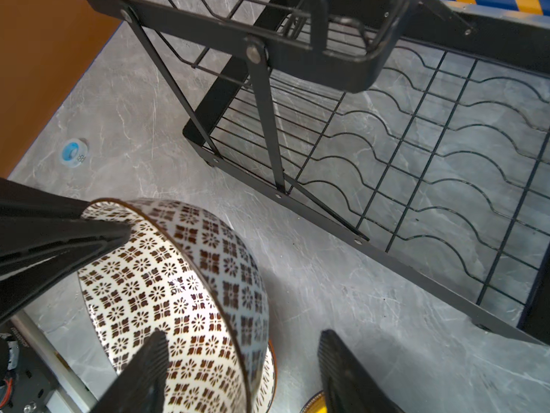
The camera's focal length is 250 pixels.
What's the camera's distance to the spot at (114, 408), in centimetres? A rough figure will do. 6
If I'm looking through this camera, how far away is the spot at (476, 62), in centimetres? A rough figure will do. 35
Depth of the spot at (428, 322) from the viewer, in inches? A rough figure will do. 12
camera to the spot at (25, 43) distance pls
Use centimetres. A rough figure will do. 40
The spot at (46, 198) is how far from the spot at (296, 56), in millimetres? 130
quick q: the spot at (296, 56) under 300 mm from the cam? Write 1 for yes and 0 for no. 1
